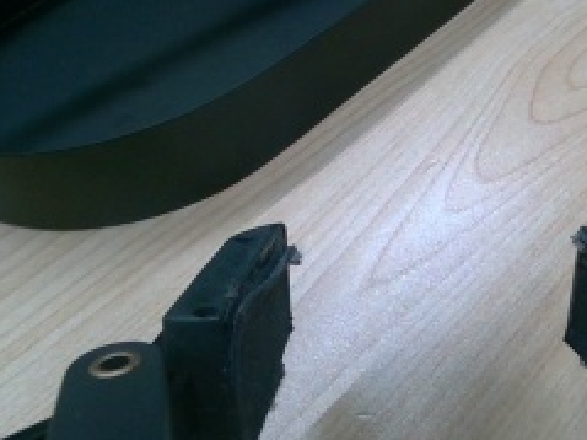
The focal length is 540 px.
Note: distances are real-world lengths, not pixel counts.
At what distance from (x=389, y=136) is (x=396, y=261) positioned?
0.05 metres

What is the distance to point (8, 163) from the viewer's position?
0.481ft

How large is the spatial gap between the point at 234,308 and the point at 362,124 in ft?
0.36

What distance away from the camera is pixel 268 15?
0.22m

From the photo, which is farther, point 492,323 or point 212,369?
point 492,323

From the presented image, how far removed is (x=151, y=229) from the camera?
163 millimetres

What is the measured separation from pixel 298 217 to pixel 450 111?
0.202ft

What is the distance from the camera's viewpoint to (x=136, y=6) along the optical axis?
23.8cm

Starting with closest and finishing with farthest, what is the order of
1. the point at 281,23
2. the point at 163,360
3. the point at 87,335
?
the point at 163,360, the point at 87,335, the point at 281,23

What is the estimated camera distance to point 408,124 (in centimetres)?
16.8

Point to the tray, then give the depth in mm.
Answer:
(165, 148), 149 mm

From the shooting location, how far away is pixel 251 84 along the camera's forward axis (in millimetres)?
149

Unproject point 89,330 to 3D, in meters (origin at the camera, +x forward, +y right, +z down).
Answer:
(0.146, -0.051, 0.028)

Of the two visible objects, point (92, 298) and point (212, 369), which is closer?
point (212, 369)

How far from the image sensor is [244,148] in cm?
16.1

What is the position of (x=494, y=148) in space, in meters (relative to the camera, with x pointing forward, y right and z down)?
(0.155, 0.061, -0.022)

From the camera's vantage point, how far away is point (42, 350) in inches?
5.71

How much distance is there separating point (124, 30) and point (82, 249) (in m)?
0.11
